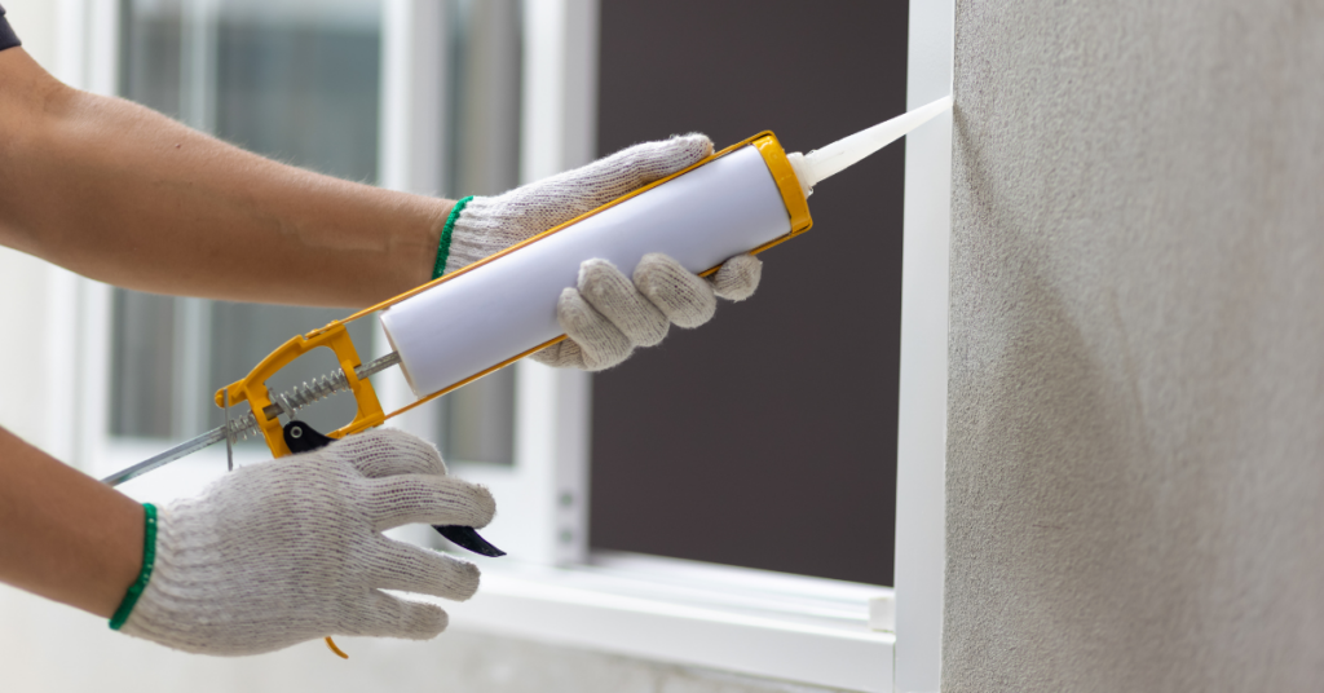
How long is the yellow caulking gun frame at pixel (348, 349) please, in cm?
Roughly 32.6 cm.

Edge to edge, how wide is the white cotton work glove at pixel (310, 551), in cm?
9.2 cm or so.

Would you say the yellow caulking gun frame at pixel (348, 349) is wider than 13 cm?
No.

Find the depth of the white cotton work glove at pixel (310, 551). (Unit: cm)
I'd say 55.5 cm.

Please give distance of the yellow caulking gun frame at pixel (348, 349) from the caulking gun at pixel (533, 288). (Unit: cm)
10.5 cm

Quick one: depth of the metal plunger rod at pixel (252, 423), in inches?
22.9 in or so.

